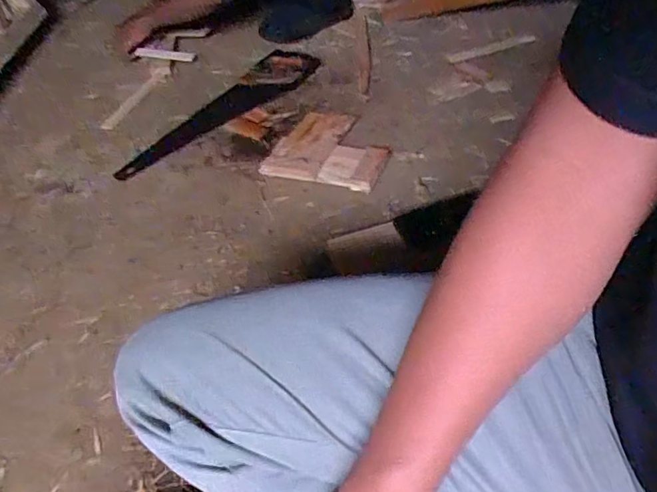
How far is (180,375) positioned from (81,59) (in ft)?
4.04

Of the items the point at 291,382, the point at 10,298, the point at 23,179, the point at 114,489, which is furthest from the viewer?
the point at 23,179

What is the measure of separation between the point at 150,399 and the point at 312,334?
0.13 meters

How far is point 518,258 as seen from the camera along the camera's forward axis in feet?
0.92

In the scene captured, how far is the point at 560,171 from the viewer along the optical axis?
267mm

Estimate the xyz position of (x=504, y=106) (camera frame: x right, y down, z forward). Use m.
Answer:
(0.353, -0.281, 1.066)

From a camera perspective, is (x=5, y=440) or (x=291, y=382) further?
(x=5, y=440)

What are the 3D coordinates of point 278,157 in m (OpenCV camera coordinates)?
(-0.091, -0.163, 0.973)

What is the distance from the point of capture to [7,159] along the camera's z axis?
104.0 cm

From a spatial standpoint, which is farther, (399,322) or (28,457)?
(28,457)

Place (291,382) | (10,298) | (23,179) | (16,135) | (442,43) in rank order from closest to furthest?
(291,382) → (10,298) → (23,179) → (16,135) → (442,43)

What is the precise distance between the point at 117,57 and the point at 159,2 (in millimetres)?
230

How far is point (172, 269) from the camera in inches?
32.24

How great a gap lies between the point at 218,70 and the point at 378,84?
1.426ft

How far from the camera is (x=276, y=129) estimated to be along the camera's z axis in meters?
1.07

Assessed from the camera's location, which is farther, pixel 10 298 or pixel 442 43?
pixel 442 43

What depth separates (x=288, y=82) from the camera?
1199mm

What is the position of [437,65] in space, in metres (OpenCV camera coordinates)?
(0.246, -0.409, 1.203)

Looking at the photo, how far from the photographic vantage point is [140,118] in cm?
132.0

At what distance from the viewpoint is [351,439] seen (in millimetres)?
369

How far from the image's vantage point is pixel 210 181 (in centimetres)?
95.2

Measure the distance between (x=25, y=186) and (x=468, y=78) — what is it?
0.89 m

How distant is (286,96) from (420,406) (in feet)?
3.18
